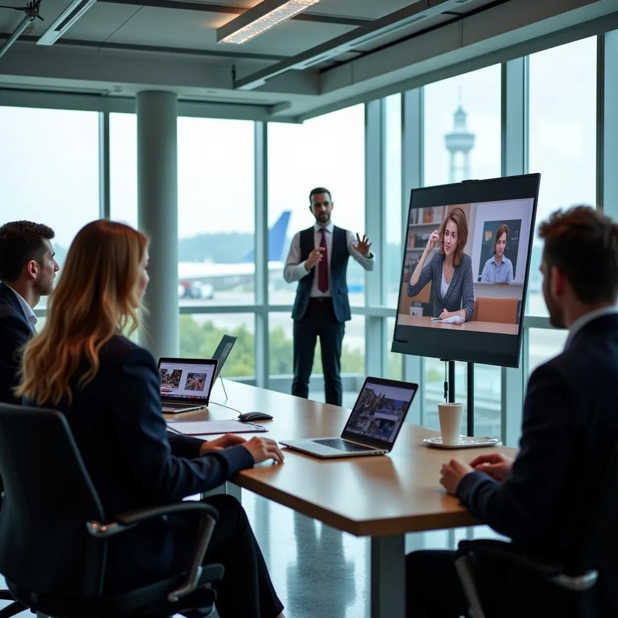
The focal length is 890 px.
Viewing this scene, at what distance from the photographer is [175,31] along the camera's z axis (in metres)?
6.27

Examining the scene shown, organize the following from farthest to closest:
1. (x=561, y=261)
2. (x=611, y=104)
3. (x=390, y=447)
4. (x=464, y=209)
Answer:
1. (x=611, y=104)
2. (x=464, y=209)
3. (x=390, y=447)
4. (x=561, y=261)

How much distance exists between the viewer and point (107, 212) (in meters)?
7.98

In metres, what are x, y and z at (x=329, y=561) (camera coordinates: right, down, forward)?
(0.09, 1.09, 3.84)

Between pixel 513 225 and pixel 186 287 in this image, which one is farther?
pixel 186 287

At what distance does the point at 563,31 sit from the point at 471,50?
69 centimetres

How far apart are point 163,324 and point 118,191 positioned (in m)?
1.38

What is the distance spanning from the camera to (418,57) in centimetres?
622

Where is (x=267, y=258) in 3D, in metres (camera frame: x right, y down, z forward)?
(-0.39, -0.49, 8.52)

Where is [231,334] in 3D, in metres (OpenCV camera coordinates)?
(-0.74, 0.24, 8.44)

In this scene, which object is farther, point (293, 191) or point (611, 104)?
point (293, 191)

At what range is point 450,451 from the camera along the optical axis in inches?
96.1

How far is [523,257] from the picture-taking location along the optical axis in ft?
11.5

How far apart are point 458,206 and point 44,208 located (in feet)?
16.5

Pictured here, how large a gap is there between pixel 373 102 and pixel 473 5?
2.14 metres

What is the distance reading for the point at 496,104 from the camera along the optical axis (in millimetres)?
6069

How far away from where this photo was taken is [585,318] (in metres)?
1.73

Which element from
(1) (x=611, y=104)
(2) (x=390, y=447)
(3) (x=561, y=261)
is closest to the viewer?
(3) (x=561, y=261)

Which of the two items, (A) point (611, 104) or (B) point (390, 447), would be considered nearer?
(B) point (390, 447)

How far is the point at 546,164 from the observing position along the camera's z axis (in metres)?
5.71

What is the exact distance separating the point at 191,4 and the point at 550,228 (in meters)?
4.42

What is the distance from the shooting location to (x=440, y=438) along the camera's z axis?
258 cm

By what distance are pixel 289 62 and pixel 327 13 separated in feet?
2.18
